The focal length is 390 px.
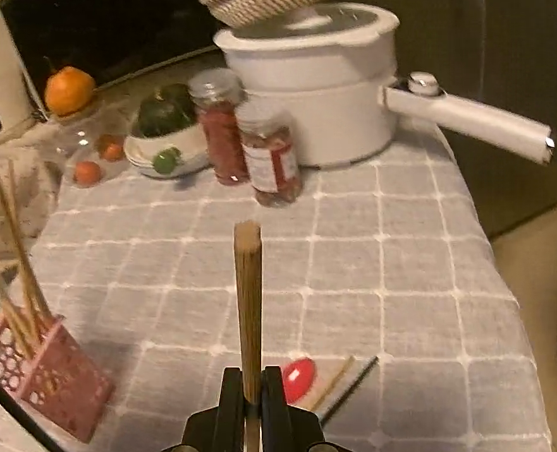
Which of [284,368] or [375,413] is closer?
[375,413]

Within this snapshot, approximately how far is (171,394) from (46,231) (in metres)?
0.359

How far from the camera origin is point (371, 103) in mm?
444

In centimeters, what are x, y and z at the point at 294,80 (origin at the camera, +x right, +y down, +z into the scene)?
(1.9, -16.2, 41.2)

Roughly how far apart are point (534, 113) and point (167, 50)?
64.5cm

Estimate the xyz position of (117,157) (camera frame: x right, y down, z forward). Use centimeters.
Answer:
(-26.7, -12.1, 61.0)

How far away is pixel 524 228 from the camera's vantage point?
786mm

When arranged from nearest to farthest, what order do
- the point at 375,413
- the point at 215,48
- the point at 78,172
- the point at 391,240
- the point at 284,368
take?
the point at 375,413 < the point at 284,368 < the point at 391,240 < the point at 78,172 < the point at 215,48

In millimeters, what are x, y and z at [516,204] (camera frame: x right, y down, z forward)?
(518, -63, 736)

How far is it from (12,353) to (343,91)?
0.427 m

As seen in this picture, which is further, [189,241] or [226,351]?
[189,241]

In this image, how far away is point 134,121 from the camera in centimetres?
55.3

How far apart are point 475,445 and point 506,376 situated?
0.066 metres

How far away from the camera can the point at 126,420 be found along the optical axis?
28.3 cm

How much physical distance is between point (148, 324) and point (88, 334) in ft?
0.233

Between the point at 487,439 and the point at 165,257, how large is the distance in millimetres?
368

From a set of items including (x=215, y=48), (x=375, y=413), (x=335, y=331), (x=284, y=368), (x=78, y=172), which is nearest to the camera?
(x=375, y=413)

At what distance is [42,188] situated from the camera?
25.33 inches

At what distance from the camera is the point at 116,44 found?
564 mm

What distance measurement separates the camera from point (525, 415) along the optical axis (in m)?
0.230

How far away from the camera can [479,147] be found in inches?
23.20

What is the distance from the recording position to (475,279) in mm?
337
